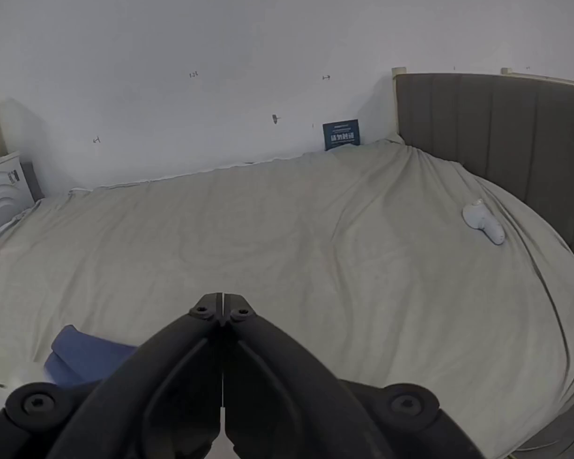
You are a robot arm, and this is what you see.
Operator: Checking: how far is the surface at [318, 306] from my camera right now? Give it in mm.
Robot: About 431 millimetres.
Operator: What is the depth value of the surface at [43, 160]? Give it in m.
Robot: Close to 1.162 metres.
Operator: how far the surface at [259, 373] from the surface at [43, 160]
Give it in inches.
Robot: ~76.1 inches
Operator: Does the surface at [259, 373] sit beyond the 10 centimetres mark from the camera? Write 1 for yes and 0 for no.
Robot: 0
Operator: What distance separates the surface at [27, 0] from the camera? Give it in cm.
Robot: 59.7 centimetres.
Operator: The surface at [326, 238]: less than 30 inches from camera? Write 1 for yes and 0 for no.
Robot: 1
